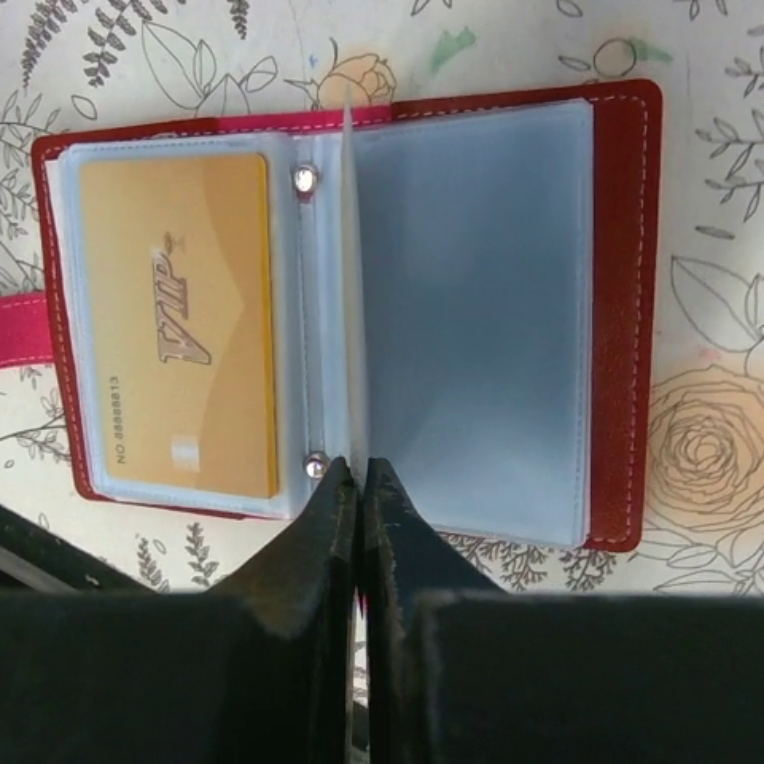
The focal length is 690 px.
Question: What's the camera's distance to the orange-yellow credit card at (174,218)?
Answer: ~165 millimetres

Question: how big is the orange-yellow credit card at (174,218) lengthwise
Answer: ~82 millimetres

